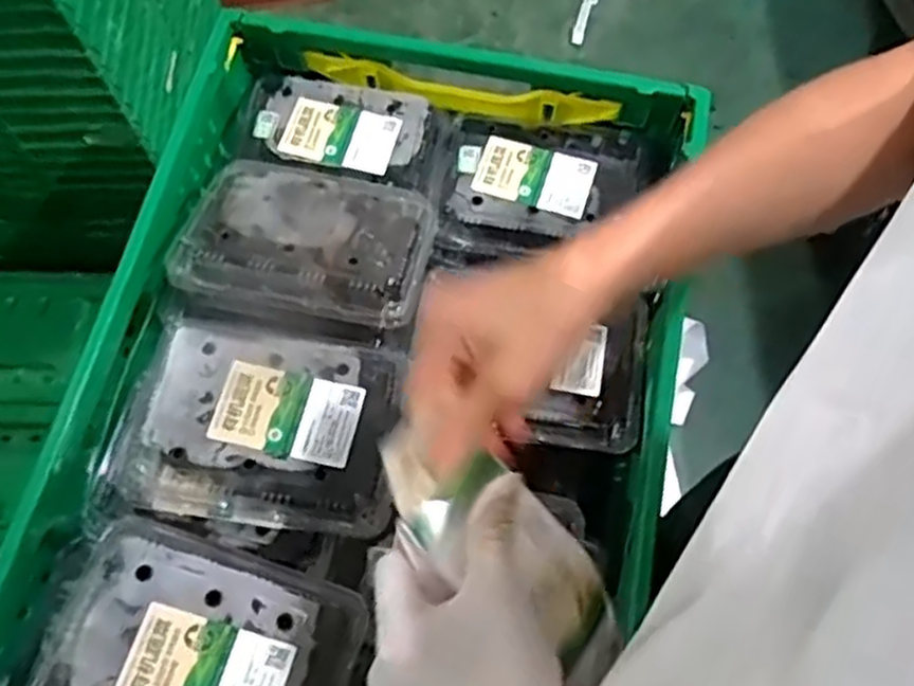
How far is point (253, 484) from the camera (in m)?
0.509
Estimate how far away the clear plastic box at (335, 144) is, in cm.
65.6
